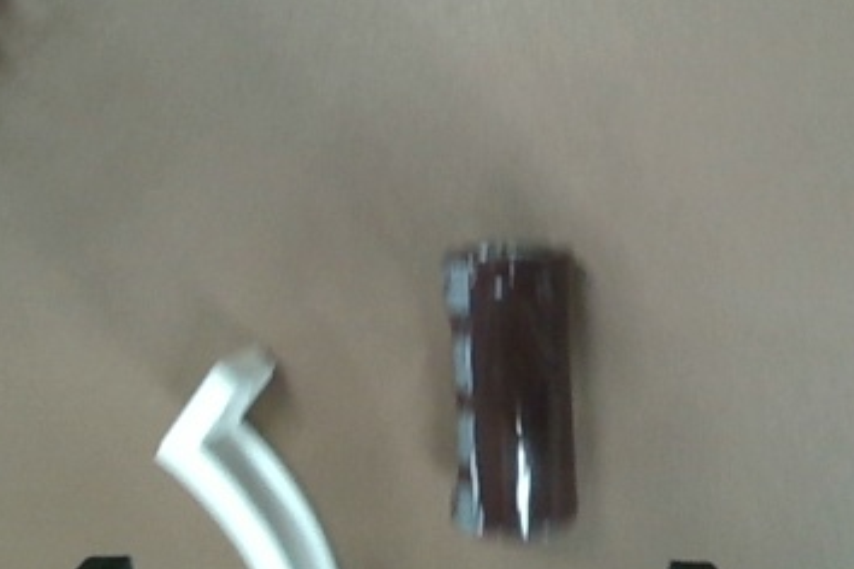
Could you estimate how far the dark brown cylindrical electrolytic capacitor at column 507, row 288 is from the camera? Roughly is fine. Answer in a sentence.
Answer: The dark brown cylindrical electrolytic capacitor at column 507, row 288 lies at roughly 20 centimetres from the camera.
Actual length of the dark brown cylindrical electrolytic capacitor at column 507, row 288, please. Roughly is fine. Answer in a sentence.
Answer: End to end, the dark brown cylindrical electrolytic capacitor at column 507, row 288 spans about 6 centimetres.
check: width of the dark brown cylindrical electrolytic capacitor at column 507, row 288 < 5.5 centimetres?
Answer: Yes
